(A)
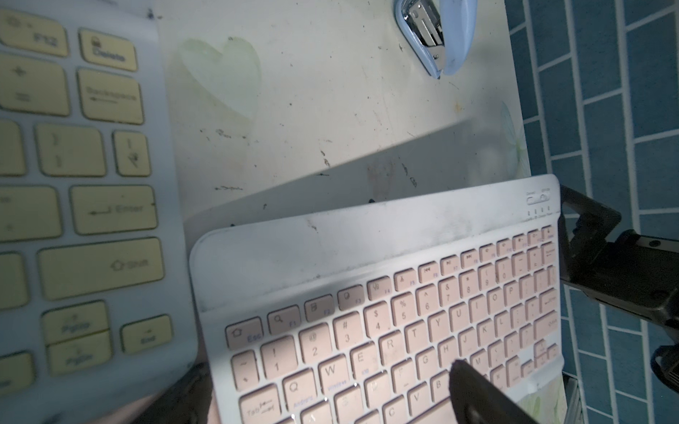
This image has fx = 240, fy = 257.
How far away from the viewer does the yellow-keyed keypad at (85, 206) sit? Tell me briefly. About 7.1 cm.
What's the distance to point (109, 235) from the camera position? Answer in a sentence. That's 7.3 cm.
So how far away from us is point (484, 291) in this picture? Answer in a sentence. It's 15.3 cm away.
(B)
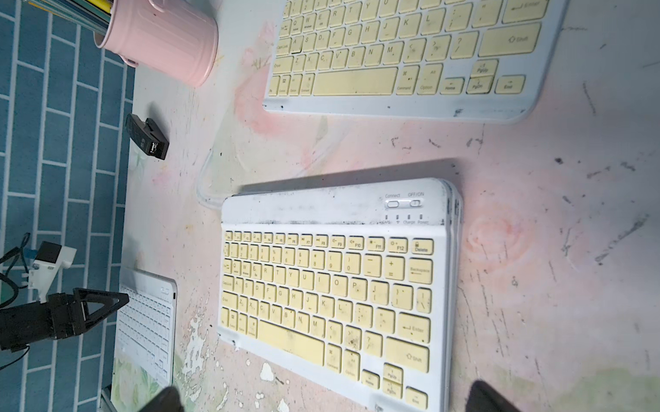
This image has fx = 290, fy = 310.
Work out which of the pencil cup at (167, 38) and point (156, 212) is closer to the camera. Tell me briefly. The pencil cup at (167, 38).
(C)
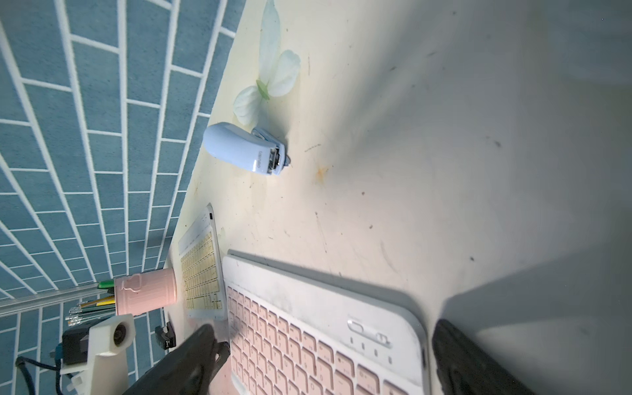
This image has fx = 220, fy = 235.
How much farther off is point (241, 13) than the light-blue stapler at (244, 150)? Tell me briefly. by 8.5 cm
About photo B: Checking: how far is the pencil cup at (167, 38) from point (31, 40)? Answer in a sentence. My estimate is 39.2 cm.
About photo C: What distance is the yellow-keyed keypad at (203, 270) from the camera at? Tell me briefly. Looks like 36.5 cm.
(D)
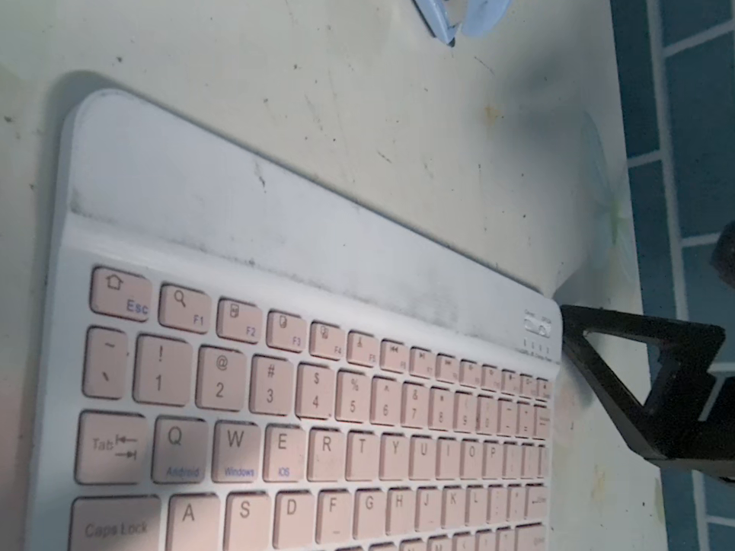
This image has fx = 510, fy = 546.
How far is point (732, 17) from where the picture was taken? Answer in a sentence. It's 44.1 cm away.
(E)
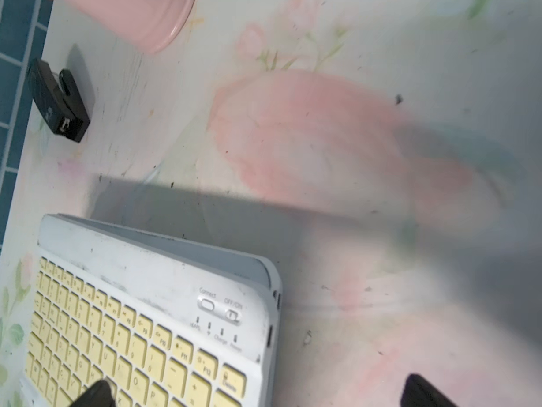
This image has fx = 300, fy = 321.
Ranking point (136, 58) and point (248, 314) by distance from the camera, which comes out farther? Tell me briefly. point (136, 58)
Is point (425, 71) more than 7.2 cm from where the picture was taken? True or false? true
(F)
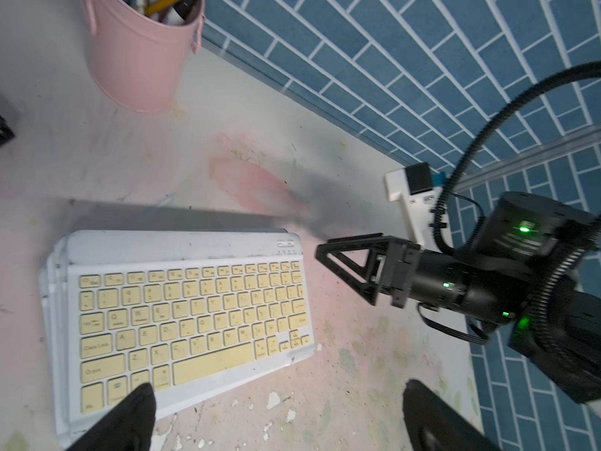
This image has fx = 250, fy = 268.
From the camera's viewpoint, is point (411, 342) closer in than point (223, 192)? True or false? false
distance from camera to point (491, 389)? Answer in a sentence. It's roughly 69.4 cm from the lens.
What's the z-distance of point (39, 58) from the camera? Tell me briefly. Estimated at 23.7 cm.
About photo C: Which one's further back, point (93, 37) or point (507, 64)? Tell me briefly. Point (93, 37), by depth.
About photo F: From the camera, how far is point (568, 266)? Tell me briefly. Estimated at 20.3 cm.
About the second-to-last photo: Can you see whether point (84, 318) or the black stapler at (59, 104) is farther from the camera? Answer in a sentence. I'd go with the black stapler at (59, 104).
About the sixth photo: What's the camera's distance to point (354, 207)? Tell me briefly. Around 51.0 cm.
